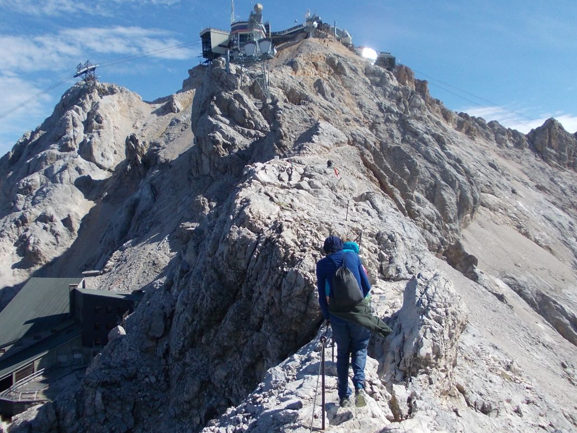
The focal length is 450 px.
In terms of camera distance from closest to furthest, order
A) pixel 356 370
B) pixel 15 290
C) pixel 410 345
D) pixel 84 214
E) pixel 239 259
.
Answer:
pixel 356 370, pixel 410 345, pixel 239 259, pixel 15 290, pixel 84 214

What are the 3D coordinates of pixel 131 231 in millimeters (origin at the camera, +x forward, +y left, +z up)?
(40730, 14306, -1335)

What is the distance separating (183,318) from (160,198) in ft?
90.4

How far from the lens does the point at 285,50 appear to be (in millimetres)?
56628

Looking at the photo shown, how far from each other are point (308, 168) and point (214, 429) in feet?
43.7

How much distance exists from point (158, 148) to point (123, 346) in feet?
115

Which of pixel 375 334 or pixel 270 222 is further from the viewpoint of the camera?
pixel 270 222

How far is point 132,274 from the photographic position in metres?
33.4

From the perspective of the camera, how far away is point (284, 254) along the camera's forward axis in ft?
43.6

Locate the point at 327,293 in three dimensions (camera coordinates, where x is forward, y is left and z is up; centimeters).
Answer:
(705, -61, -121)

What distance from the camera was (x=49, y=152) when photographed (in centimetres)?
6154

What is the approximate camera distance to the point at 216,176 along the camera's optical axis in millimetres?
37594

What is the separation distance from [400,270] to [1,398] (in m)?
23.0

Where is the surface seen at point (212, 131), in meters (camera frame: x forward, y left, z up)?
(38.23, 6.41, 7.16)

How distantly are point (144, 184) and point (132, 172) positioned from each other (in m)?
7.67

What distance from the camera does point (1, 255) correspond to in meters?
47.9

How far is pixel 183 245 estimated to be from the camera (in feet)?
107

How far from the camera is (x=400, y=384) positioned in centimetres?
810

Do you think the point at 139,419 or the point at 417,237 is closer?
the point at 139,419

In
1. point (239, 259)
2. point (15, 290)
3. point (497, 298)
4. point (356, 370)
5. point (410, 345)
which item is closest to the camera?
point (356, 370)

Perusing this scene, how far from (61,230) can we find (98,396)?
128ft

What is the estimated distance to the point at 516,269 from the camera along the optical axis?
3450 cm

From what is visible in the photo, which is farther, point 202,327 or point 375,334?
point 202,327
